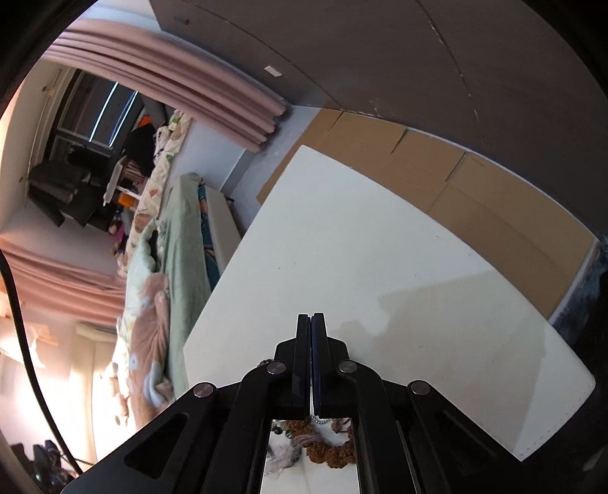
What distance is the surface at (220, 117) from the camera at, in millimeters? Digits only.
1197
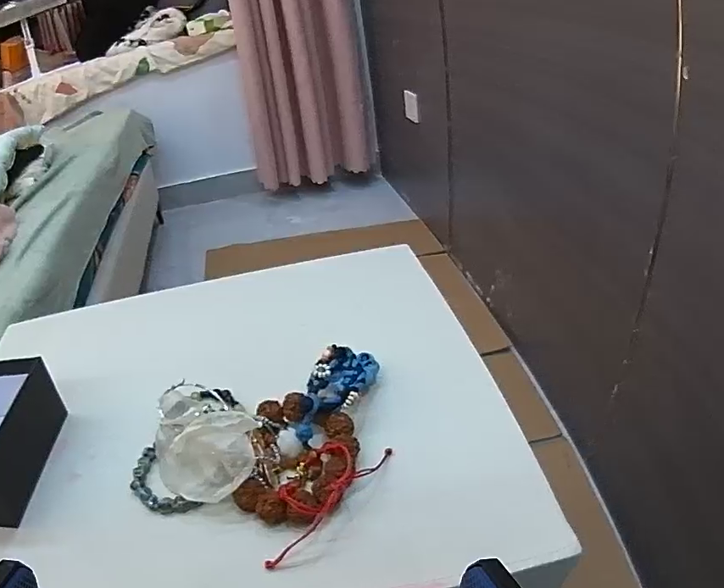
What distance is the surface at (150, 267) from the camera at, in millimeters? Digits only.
1520
